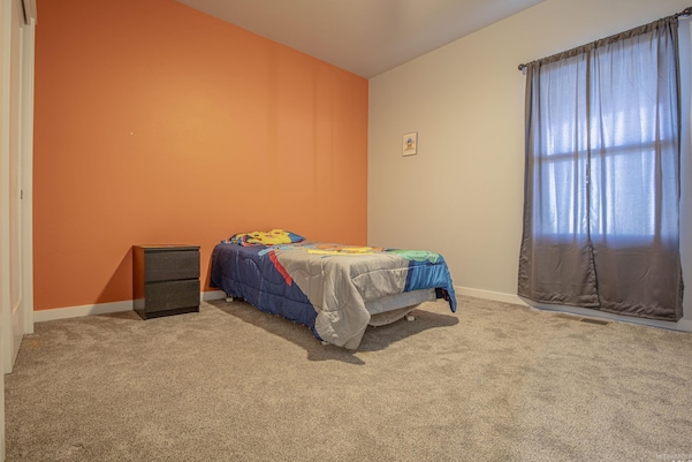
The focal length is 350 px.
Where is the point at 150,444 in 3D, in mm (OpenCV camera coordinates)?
(-669, 729, 1182)

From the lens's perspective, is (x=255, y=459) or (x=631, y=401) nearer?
(x=255, y=459)

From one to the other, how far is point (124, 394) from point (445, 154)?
3649 millimetres

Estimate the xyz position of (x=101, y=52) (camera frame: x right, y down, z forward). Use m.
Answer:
(-2.01, -1.47, 2.89)

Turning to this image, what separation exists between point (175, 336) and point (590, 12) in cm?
411

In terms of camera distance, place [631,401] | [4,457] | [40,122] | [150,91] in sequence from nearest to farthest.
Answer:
[4,457] < [631,401] < [40,122] < [150,91]

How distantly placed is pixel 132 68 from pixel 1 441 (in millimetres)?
2981

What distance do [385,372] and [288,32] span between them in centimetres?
356

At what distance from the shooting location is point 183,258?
9.15 ft

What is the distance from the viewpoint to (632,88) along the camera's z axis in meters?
2.71

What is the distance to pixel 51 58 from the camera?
268 centimetres

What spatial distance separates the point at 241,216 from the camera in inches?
146

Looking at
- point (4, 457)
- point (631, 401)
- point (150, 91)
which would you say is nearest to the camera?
point (4, 457)

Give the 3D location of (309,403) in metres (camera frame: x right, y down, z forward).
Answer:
(-0.16, 0.73, 1.47)

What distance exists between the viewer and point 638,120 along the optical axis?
2.68m

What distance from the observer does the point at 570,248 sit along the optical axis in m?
3.01

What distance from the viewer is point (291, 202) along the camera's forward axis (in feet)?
13.5

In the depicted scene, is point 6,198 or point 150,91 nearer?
point 6,198

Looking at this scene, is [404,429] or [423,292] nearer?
[404,429]

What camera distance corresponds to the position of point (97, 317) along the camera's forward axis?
2.77m

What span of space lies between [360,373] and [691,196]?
8.77 feet

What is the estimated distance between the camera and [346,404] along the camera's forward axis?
1.46 metres

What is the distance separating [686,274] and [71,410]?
3.74 m
